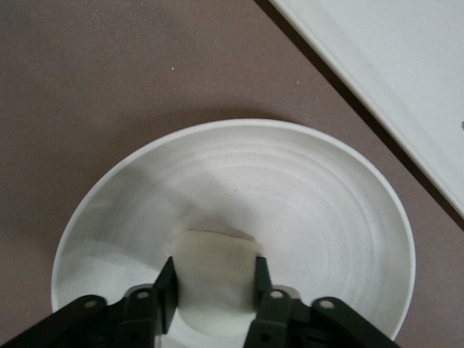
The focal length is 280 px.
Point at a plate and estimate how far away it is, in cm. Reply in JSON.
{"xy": [327, 203], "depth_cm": 15.8}
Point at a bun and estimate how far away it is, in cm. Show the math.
Position in the image: (216, 279)
Edge pixels: (178, 280), (253, 287)
Apparent size = √((253 − 178)² + (287 − 280)²) = 75 px
Physical size ≈ 3.6 cm
Distance from the camera = focal length × physical size / apparent size = 280 × 3.6 / 75 = 13.4 cm
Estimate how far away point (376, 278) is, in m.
0.165
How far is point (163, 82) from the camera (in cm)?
14.1
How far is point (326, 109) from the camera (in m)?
0.153
